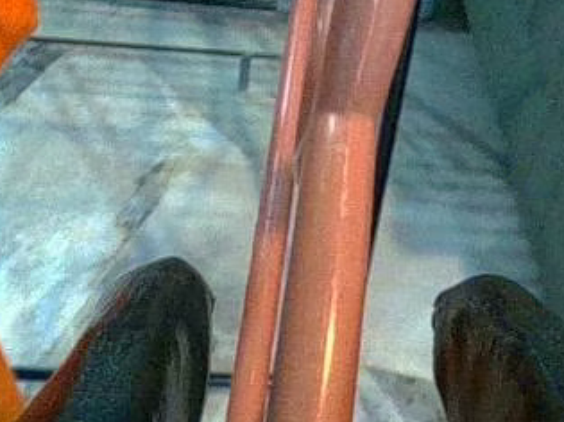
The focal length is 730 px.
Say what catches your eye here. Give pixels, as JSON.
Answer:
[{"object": "pink hanger", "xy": [321, 215]}]

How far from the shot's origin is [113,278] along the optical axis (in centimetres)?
93.4

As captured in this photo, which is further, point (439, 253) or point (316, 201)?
point (439, 253)

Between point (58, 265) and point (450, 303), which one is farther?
point (58, 265)

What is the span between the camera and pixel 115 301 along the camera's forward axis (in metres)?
0.091

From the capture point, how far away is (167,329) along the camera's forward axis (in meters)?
0.085

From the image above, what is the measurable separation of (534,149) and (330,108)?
947 millimetres

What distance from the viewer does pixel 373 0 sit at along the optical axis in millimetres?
101

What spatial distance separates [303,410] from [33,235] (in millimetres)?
944

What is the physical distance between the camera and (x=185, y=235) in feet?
3.255

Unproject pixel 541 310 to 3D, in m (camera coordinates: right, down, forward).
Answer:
(0.032, 0.012, 0.089)

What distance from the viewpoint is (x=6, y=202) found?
990mm

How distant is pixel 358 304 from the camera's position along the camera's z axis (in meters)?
0.086

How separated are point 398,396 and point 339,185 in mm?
829

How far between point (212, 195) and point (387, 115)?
95.0cm

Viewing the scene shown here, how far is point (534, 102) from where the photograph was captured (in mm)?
991

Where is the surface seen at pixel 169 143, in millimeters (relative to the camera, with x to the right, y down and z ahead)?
(-170, -99, 1101)

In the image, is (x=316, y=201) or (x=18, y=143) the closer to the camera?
(x=316, y=201)
